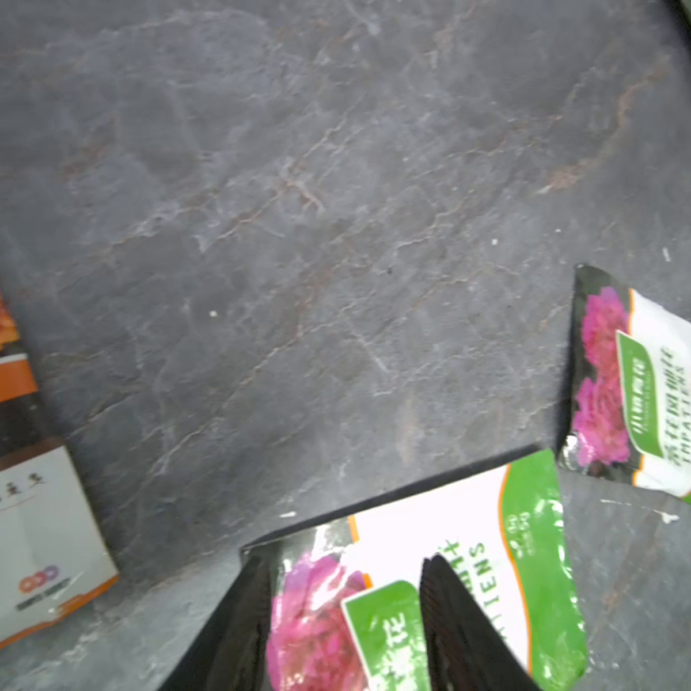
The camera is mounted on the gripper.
<question>If a scanner moves across this frame left to right, which of the green packet located at 346,639 or the green-white packet located at 649,365 gets scanned earlier?
A: the green packet B: the green-white packet</question>
<answer>A</answer>
<question>With only the camera's flash lighting them and equally reflective surfaces, which should I tell someone will look brighter, the green-white packet located at 649,365 or the green packet located at 346,639?
A: the green-white packet B: the green packet</question>
<answer>B</answer>
<question>Relative to the green packet located at 346,639, does the green-white packet located at 649,365 belong to the background or the foreground of the shot?
A: the background B: the foreground</question>
<answer>A</answer>
<question>Suppose a calibration error shifted a marker from the green-white packet located at 649,365 to the green packet located at 346,639. In which direction is the shift, left or right?
A: left B: right</question>
<answer>A</answer>
